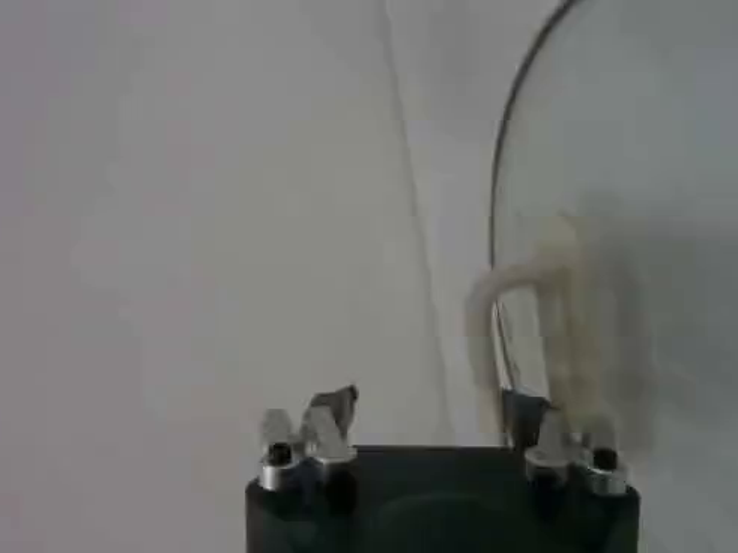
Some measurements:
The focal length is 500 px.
<question>Between the spot at (74, 370) and the spot at (677, 392), how far is it, in centimetres?</question>
<answer>55.6</answer>
<question>Is the spot at (677, 392) nearer to the point the photo was taken from than the spot at (84, 57)? Answer yes or no.</question>
<answer>yes</answer>
<question>How long would a straight line from the spot at (362, 436) to the spot at (523, 132) be, in centimetres?</question>
<answer>43.5</answer>
<question>depth of the spot at (362, 436)
(Unit: centimetres)</question>
<answer>59.0</answer>
<question>What depth does the camera see the spot at (523, 132) at, in centimetres?</question>
<answer>25.7</answer>
<question>Does the spot at (544, 223) appear deeper in the image than the spot at (230, 304)? Answer yes or no.</question>
<answer>no</answer>
<question>Where along the depth axis is the spot at (74, 370), counting from the camera, in centimetres?</question>
<answer>53.8</answer>
<question>How long would a straight line from the spot at (84, 57) to the spot at (544, 223) be, in centimetres?</question>
<answer>48.0</answer>
